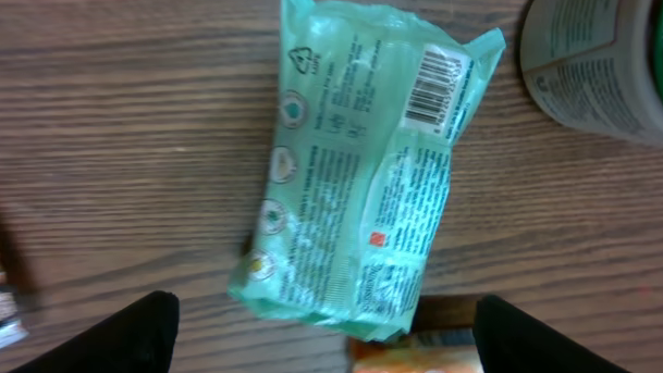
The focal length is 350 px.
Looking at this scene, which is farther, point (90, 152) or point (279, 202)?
point (90, 152)

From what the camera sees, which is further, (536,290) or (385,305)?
(536,290)

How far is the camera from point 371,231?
13.2 centimetres

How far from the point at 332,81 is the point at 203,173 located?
0.230 feet

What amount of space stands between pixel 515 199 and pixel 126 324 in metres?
0.149

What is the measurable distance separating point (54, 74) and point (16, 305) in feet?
0.376

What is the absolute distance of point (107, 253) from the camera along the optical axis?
0.161 m

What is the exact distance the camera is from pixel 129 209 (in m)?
0.155

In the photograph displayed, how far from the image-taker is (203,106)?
142 millimetres

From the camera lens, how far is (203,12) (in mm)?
132

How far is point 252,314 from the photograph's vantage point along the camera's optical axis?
0.558 feet

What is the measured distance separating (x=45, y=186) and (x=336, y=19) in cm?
14.3

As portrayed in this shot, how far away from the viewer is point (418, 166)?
0.419ft

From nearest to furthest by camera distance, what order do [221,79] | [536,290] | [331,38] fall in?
[331,38]
[221,79]
[536,290]

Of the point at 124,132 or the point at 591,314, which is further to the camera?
the point at 591,314

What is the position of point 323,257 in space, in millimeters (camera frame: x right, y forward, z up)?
(-3, 132, -26)

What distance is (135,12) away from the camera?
13.2 cm

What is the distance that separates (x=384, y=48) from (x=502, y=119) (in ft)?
0.198

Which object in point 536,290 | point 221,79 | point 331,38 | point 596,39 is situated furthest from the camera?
point 536,290

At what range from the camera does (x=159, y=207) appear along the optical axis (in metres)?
0.155

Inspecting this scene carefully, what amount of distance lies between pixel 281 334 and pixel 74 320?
102 millimetres

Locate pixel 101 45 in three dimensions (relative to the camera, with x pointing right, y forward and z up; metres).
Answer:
(-0.090, 0.136, 0.056)

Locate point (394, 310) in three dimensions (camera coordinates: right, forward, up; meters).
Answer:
(0.026, 0.144, -0.050)
